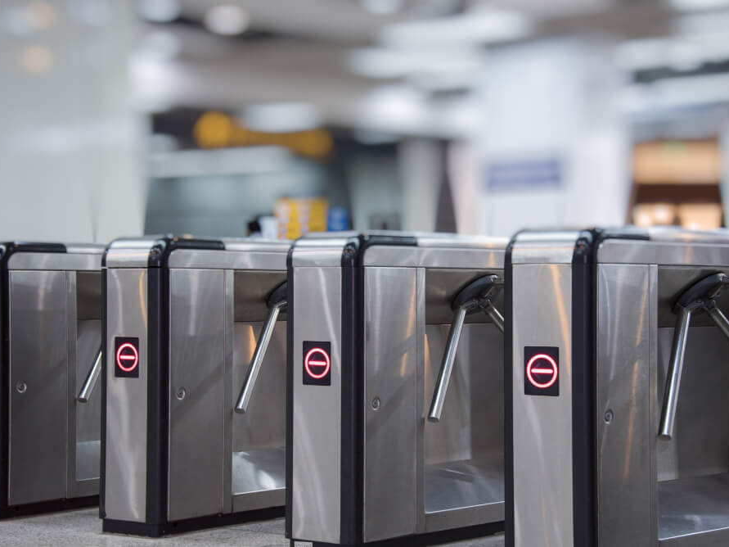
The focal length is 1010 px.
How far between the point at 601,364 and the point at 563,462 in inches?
10.4

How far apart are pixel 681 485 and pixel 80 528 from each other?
2075mm

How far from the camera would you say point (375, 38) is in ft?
21.1

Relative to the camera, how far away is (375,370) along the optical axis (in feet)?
10.1

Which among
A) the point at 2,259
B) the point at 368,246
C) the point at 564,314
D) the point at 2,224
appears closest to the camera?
the point at 564,314

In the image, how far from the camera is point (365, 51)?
253 inches

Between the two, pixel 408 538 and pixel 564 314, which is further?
pixel 408 538

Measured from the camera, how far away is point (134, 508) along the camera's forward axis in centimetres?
342

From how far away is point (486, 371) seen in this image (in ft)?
12.7

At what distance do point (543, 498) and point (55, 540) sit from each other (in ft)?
5.75

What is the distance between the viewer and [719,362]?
3.40 m

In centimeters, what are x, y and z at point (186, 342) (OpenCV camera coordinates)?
(-62, 24, 353)

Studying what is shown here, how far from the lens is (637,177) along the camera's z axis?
5.57 meters

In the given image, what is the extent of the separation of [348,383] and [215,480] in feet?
2.86

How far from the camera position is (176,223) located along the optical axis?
6680 millimetres

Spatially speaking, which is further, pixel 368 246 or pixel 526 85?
pixel 526 85

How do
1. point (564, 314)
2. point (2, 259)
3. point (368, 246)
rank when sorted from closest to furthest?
point (564, 314)
point (368, 246)
point (2, 259)

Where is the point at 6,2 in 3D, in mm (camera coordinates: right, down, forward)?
(-2136, -1615, 6056)

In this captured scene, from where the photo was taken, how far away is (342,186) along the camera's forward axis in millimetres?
6575

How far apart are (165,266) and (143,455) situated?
2.11ft

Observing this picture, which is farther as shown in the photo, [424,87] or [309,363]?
[424,87]

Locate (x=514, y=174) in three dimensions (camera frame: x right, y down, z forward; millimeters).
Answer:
(880, -584, 5936)

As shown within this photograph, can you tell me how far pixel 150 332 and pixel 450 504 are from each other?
3.79 ft
